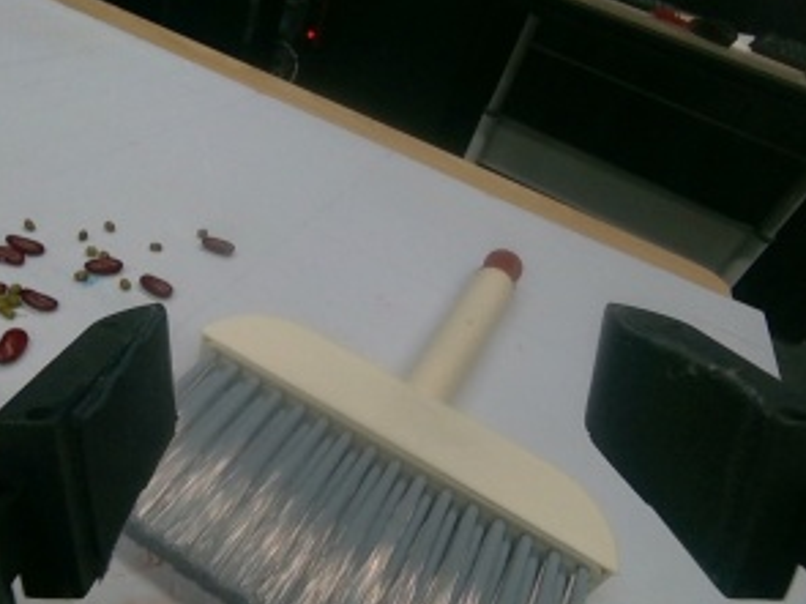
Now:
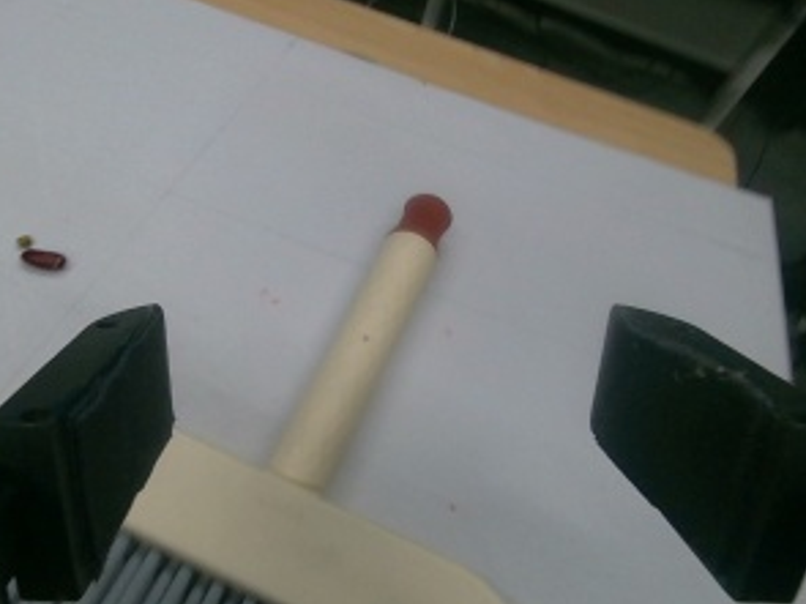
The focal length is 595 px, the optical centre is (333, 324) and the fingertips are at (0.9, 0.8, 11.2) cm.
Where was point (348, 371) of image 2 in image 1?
[459, 340]
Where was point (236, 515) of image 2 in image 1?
[387, 404]
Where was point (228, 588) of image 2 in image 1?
[377, 454]
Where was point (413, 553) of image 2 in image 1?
[522, 454]
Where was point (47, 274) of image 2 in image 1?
[219, 256]
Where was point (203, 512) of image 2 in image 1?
[363, 396]
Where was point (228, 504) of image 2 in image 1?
[380, 396]
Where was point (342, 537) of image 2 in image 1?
[467, 433]
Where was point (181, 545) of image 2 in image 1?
[348, 413]
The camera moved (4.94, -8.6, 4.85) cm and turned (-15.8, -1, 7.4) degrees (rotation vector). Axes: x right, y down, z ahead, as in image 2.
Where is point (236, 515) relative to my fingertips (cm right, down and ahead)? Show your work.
Match in image 1: (387, 404)
Lens distortion: small
With the camera's turn undone = (387, 404) rotated by (15.8, 1, -7.4) degrees = (397, 231)
Disparity in y = 231 - 515 = -284 px
Pixels from centre = 231 - 324 = -93 px
Depth = (focal length · move down - pixels from centre · move ahead) / disparity = (595 · (-8.6) - (-93) · 4.85) / (-284) = (-5117 - (-451.05)) / (-284) = -4665.95 / (-284) = 16.4 cm
Right of the camera = (x - centre x) · depth / focal length = (236 - 333) · 16.4 / 595 = -2.7 cm
Down from the camera = (y - centre y) · depth / focal length = (515 - 324) · 16.4 / 595 = 5.3 cm
Offset = (right, down, depth) - fingertips = (-2.7, 5.3, 16.4) - (0.9, 0.8, 11.2) = (-3.6, 4.5, 5.2) cm
Between the fingers? no
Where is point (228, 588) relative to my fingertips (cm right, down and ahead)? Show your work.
Match in image 1: (377, 454)
Lens distortion: small
With the camera's turn undone = (377, 454) rotated by (15.8, 1, -7.4) degrees = (392, 281)
Disparity in y = 281 - 588 = -307 px
Pixels from centre = 281 - 324 = -43 px
Depth = (focal length · move down - pixels from centre · move ahead) / disparity = (595 · (-8.6) - (-43) · 4.85) / (-307) = (-5117 - (-208.55)) / (-307) = -4908.45 / (-307) = 16.0 cm
Right of the camera = (x - centre x) · depth / focal length = (228 - 333) · 16.0 / 595 = -2.8 cm
Down from the camera = (y - centre y) · depth / focal length = (588 - 324) · 16.0 / 595 = 7.1 cm
Offset = (right, down, depth) - fingertips = (-2.8, 7.1, 16.0) - (0.9, 0.8, 11.2) = (-3.7, 6.3, 4.8) cm
Between the fingers? no
